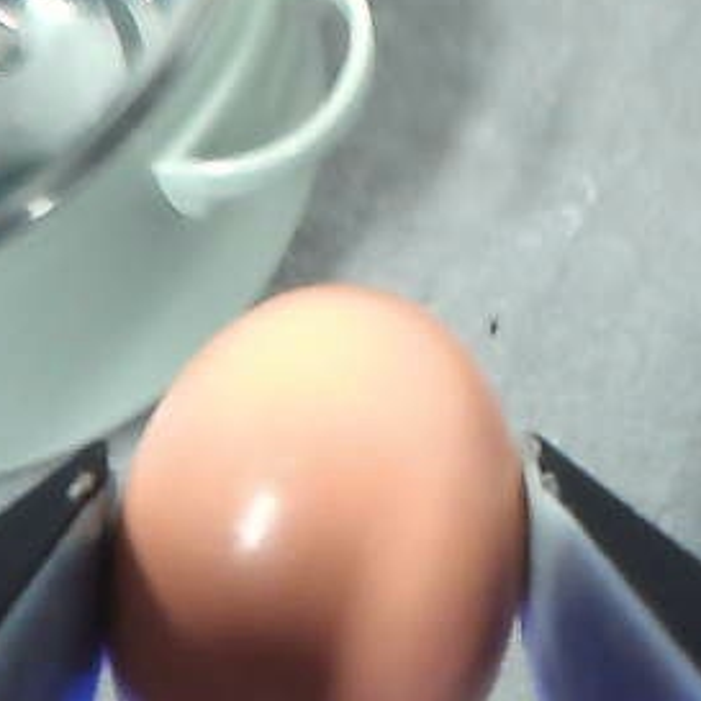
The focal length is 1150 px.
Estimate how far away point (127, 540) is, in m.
0.113
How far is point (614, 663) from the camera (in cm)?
9.7
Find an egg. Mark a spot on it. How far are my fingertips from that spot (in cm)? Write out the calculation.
Where the fingertips would meet: pixel (314, 471), depth ≈ 13.4 cm
Egg: pixel (322, 540), depth ≈ 10.2 cm
Ahead = object depth - fingertip depth = 10.2 - 13.4 = -3.2 cm
Right of the fingertips ≈ 0.1 cm
Down from the fingertips ≈ 0.0 cm
Total distance = √(ahead² + right² + down²) = √((-3.2)² + 0.1² + 0.0²) = 3.2 cm
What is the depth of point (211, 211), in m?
0.296
